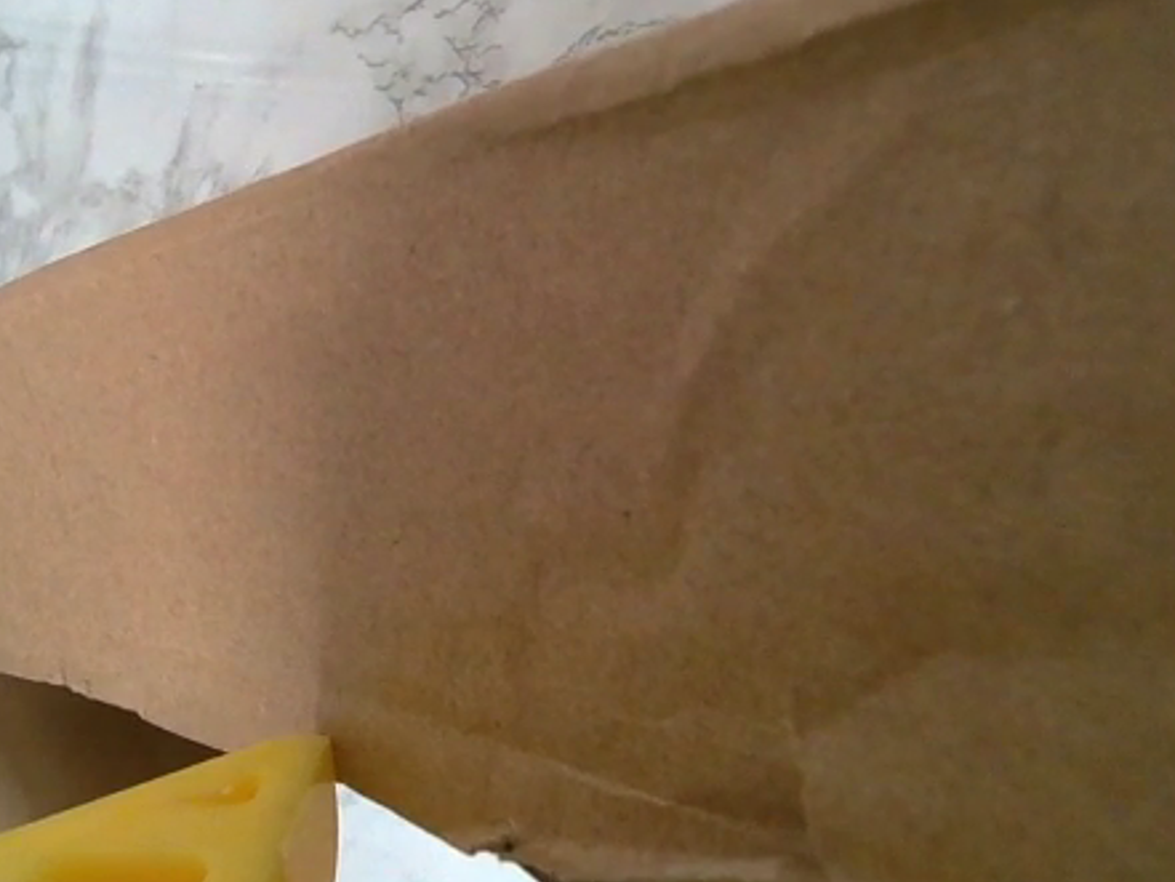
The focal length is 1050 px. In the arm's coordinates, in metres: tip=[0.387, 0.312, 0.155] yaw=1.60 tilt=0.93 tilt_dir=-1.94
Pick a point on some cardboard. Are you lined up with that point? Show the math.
Cardboard: at (734, 451)
Where the gripper would land, going straight down: (453, 792)
Error right in the picture ≈ 0.031 m
Error up in the picture ≈ 0.035 m
Picture right, in the arm's axes = (cos(yaw), sin(yaw)) = (cos(1.60), sin(1.60)) = (-0.029, 1.000)
Picture up, in the arm's axes = (-sin(yaw), cos(yaw)) = (-1.000, -0.029)
Move = error right × picture right + error up × picture up = 0.031 × (-0.029, 1.000) + 0.035 × (-1.000, -0.029) = (-0.036, 0.030) m
Target = tip + move = (0.387, 0.312) + (-0.036, 0.030) = (0.351, 0.342) m
Distance to move = √((-0.036)² + 0.030²) = 0.047 m
Lined up (within 0.02 m)? 0.047 ≥ 0.02, so no
